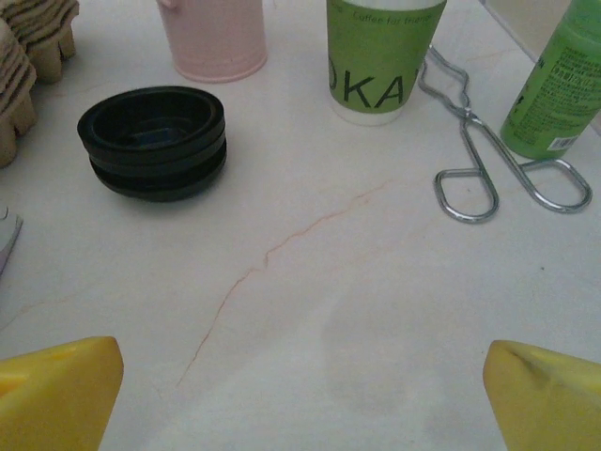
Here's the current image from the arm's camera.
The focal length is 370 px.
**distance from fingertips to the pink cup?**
0.289 metres

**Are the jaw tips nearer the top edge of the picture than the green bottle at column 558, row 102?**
no

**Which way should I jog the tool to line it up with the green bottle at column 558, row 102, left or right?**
right

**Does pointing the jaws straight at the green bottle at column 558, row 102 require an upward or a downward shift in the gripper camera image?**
up

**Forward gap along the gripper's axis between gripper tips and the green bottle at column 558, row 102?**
0.183 metres

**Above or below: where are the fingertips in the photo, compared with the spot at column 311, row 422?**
above

